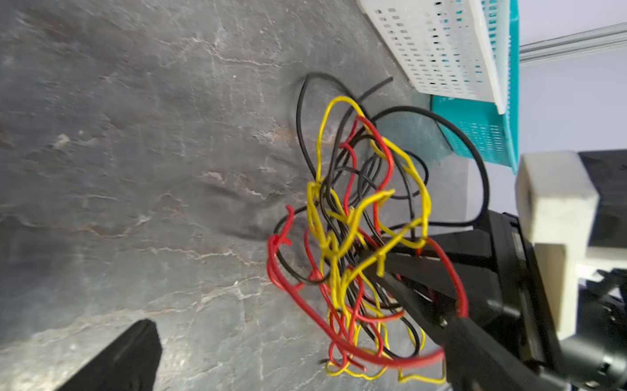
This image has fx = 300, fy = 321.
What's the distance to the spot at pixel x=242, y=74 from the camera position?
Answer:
18 centimeters
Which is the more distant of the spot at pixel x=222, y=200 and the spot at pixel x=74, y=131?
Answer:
The spot at pixel x=222, y=200
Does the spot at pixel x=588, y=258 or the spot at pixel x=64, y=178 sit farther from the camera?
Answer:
The spot at pixel x=588, y=258
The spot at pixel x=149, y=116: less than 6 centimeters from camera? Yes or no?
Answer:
No
